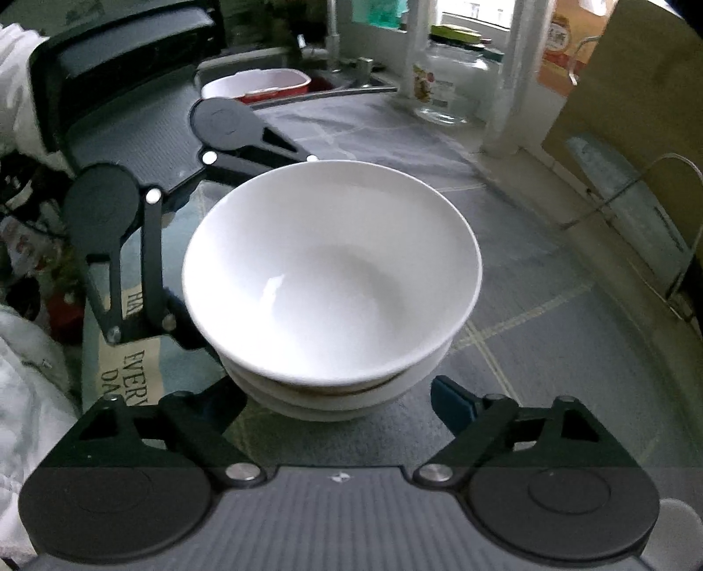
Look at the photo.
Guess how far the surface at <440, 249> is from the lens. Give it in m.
About 0.130 m
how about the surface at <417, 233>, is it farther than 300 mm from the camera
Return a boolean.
False
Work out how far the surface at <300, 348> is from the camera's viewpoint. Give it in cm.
About 13.6 cm
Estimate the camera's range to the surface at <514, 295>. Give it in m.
About 0.222 m
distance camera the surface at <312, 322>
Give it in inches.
About 5.6 in
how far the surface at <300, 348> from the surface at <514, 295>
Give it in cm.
About 17.3 cm
